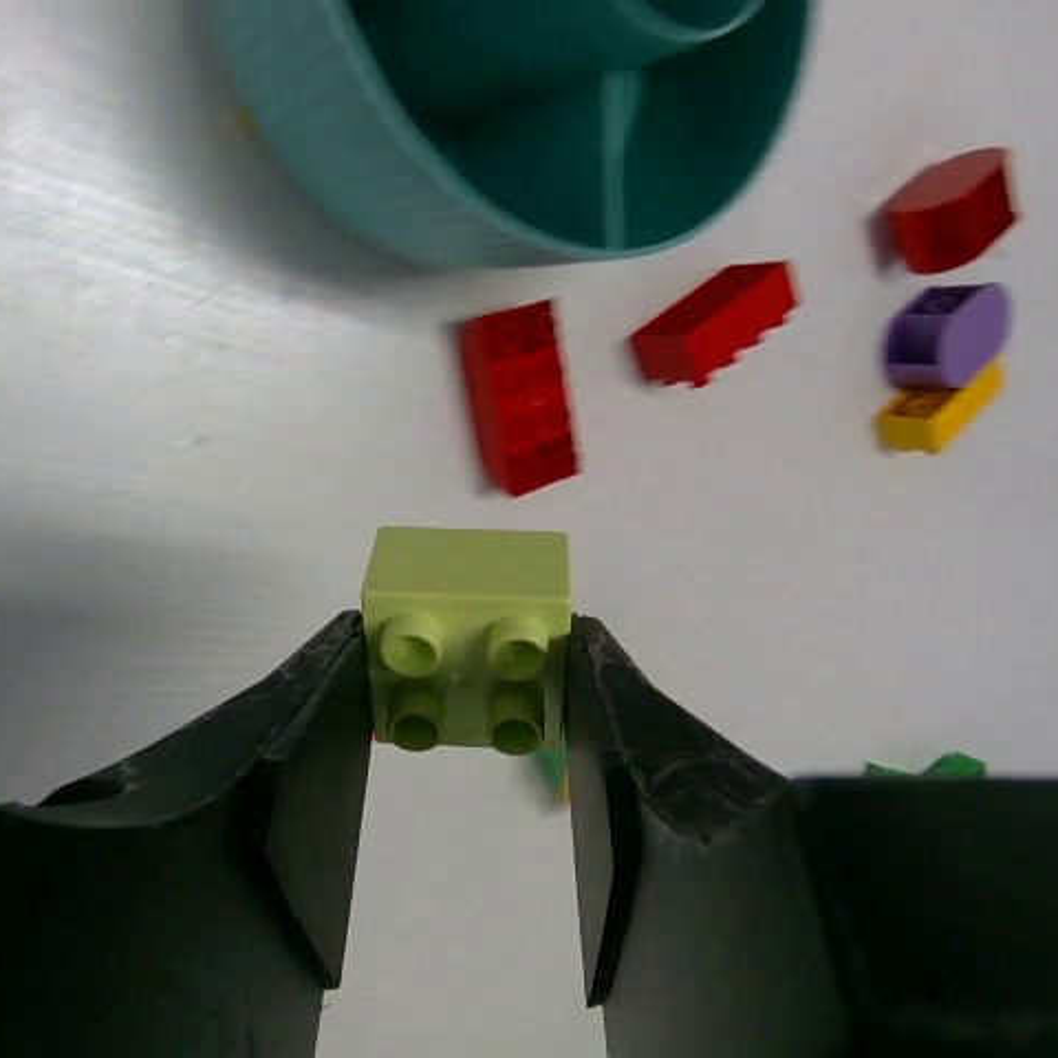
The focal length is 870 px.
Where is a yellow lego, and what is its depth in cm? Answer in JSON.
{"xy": [922, 419], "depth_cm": 41.8}
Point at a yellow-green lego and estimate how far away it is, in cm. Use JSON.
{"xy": [466, 607], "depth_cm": 13.2}
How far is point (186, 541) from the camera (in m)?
0.263
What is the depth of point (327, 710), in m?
0.105
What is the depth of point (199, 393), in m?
0.257
